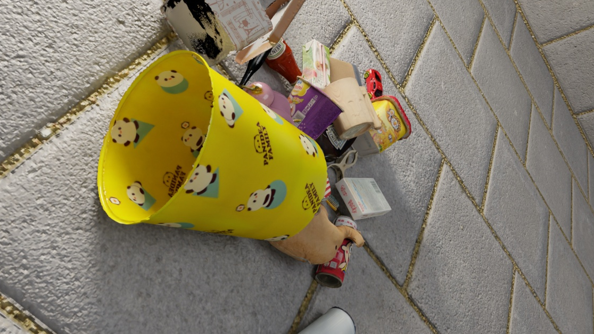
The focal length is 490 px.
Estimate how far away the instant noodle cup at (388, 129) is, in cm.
112.9
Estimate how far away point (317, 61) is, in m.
1.042
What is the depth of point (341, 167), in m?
1.034
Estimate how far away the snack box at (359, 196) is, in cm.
104.1
